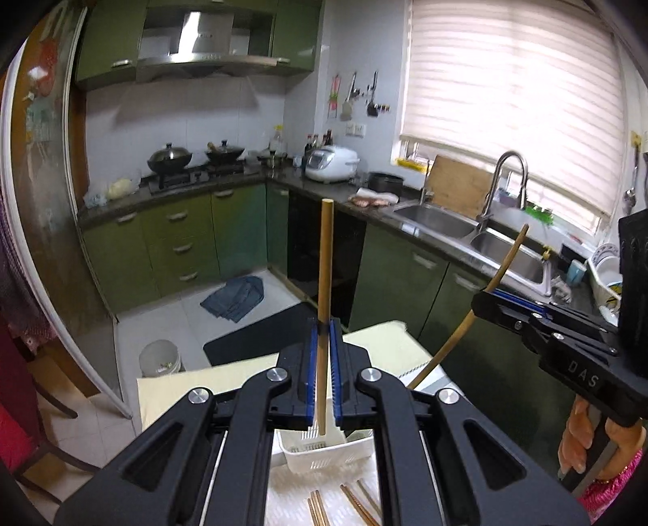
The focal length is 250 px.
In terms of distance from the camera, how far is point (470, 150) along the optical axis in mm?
1106

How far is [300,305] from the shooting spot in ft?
5.66

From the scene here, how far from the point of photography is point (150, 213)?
1.19 m

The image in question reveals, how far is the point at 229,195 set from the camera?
4.933 ft

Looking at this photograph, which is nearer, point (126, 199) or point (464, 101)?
point (464, 101)

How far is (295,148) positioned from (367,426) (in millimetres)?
2234

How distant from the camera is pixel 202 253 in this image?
1572 mm

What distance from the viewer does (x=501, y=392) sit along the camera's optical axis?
0.71 m

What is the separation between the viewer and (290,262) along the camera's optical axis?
1715 millimetres

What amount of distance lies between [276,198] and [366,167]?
2.174 feet

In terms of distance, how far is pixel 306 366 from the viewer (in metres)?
0.09

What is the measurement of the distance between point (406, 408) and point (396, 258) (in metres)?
0.98

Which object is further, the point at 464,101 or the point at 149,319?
the point at 149,319

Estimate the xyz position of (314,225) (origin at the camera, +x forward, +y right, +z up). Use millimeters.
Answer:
(1371, -41, 222)

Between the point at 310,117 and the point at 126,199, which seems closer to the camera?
the point at 126,199

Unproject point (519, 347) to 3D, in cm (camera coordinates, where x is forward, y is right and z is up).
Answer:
(63.9, 69.5, -28.9)

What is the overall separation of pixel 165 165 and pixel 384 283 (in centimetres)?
147.4

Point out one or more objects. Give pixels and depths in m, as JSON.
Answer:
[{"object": "tabletop", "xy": [389, 340], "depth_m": 0.550}, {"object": "white slotted basket", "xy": [324, 455], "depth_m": 0.218}]
